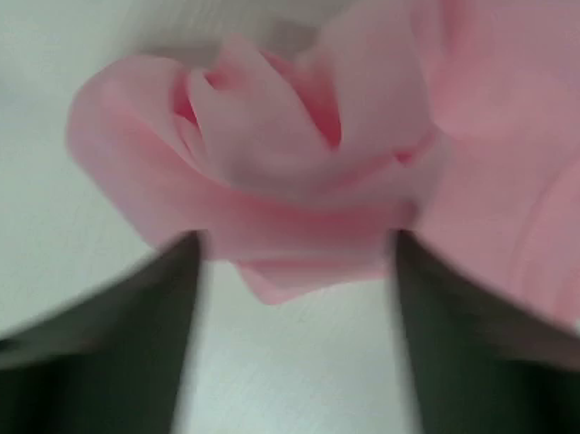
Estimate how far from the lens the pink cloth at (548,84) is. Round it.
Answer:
12 inches
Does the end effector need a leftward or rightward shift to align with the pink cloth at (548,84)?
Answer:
Right
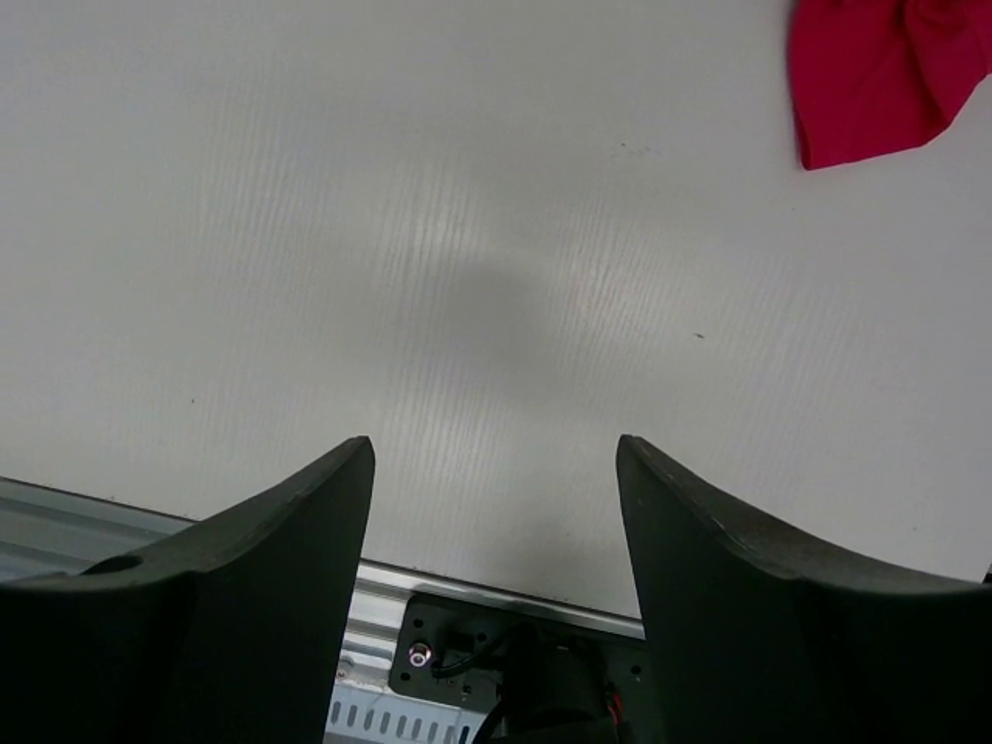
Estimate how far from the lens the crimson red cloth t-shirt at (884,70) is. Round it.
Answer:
12 inches
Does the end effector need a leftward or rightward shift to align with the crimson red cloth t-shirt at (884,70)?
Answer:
Right
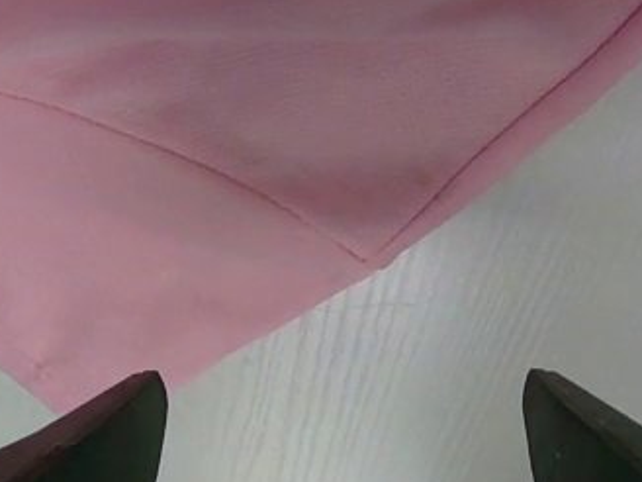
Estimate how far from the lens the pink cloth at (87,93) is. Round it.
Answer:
7 inches
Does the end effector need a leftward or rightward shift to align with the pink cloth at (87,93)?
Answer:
Left
